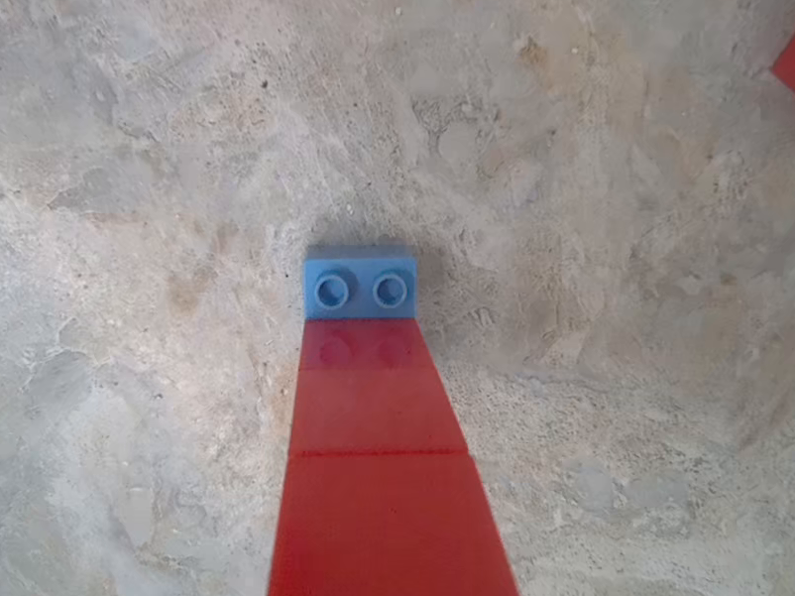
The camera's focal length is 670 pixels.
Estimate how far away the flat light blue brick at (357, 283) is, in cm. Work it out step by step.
Actual span: about 3.1 cm
Edges: (304, 285), (415, 282)
Span in pixels = sqrt((415 - 304)^2 + (285 - 282)^2) = 111 px
Depth = focal length * actual span / span in pixels = 670 * 3.1 / 111 = 18.7 cm
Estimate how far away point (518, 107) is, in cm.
19.9
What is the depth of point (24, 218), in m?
0.195
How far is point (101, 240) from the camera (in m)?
0.198
